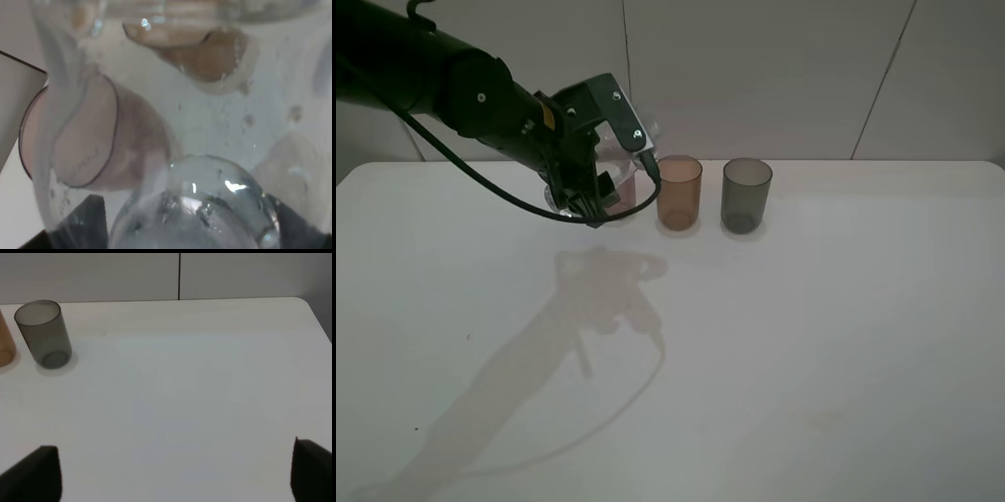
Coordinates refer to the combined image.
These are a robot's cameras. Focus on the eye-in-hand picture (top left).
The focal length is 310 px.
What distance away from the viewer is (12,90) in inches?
13.20

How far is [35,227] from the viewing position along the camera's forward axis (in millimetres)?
281

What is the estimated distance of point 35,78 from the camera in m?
0.33

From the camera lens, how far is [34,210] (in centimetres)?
28.6

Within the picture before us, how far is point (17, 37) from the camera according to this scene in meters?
0.32

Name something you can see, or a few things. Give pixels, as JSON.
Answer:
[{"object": "amber cup", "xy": [207, 52]}, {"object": "bottle", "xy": [207, 208]}, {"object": "pink cup", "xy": [78, 140]}]

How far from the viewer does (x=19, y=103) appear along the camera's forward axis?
33.0 centimetres

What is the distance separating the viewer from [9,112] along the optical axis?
0.33 m
